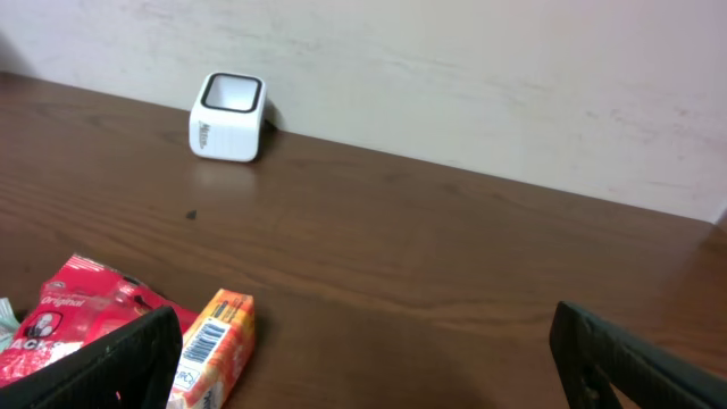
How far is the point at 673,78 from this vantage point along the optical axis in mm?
486

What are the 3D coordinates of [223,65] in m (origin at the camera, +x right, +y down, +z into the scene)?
(-0.211, -0.212, 0.565)

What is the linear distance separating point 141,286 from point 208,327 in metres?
0.086

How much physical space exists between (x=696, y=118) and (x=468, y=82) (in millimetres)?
318

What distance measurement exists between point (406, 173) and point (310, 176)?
0.146 meters

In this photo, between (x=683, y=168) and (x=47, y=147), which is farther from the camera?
(x=683, y=168)

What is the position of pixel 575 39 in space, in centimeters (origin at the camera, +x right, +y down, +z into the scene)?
(28.3, -21.5, 48.0)

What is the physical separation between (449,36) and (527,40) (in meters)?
0.103

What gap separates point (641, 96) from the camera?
0.502m

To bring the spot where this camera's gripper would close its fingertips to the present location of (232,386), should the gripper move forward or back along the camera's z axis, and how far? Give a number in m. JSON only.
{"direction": "forward", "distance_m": 0.132}

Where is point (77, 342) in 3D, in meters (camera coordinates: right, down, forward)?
(-0.163, 0.081, 0.211)

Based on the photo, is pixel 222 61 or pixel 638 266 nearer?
pixel 638 266

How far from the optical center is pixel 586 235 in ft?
1.580

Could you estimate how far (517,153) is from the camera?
567mm

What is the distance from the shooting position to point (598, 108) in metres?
0.518

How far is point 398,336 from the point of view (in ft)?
0.977

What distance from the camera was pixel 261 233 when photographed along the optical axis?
1.241ft

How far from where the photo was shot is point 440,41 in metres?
0.505

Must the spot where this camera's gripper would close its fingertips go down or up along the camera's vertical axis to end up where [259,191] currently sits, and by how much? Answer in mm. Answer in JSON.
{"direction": "up", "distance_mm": 49}

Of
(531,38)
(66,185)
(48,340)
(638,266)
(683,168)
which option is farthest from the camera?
(683,168)

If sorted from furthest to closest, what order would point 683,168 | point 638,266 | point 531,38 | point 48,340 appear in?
point 683,168 > point 531,38 > point 638,266 > point 48,340

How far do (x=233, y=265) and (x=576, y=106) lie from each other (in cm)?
50.1

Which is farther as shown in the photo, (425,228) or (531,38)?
(531,38)

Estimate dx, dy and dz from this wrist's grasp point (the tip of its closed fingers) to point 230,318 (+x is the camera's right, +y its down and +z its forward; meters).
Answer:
(-0.079, 0.036, 0.129)

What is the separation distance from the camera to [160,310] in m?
0.088

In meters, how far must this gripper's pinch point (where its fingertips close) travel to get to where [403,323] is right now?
0.229

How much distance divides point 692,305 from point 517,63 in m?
0.352
